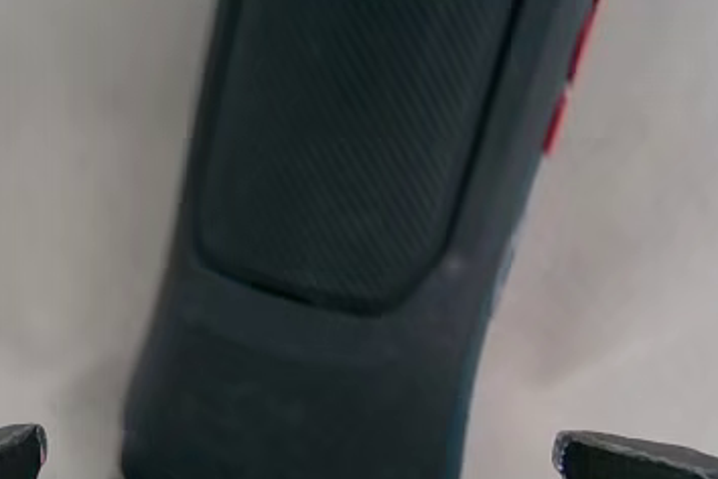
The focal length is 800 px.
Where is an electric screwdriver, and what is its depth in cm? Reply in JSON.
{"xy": [402, 19], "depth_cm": 6.6}
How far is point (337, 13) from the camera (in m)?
0.068
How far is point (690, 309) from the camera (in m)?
0.097
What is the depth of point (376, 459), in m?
0.080
